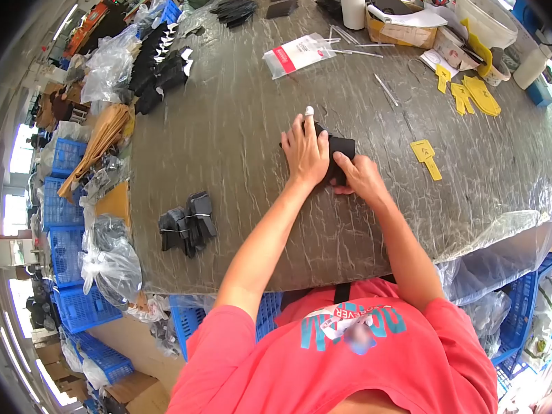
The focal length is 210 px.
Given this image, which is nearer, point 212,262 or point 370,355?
point 370,355

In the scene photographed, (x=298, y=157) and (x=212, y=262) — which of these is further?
(x=212, y=262)

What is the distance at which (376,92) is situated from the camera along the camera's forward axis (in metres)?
0.399

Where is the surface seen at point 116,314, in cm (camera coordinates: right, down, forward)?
(-173.5, 111.4, 156.7)

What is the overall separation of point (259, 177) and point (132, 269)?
0.482 m

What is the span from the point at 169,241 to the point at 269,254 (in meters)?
0.315

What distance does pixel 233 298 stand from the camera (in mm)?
284

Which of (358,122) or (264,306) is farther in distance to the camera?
(264,306)

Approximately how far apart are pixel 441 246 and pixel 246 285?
383mm

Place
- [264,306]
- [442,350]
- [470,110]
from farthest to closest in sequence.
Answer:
[264,306] > [470,110] > [442,350]

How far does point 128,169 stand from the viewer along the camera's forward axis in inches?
24.74

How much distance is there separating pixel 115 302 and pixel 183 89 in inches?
31.08

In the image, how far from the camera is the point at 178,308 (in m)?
0.771

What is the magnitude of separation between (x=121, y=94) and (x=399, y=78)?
1060 mm

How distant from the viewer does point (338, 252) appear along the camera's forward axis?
39.6cm

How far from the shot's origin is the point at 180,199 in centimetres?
53.2

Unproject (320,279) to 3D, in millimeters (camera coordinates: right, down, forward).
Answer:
(89, 145, 399)

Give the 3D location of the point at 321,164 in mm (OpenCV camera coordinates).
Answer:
(79, -75, 361)

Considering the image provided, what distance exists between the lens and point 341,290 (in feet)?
1.344

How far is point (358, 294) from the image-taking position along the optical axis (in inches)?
15.11

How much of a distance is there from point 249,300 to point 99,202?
85.3 cm

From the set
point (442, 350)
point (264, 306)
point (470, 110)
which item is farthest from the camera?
point (264, 306)

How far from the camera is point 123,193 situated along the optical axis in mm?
624
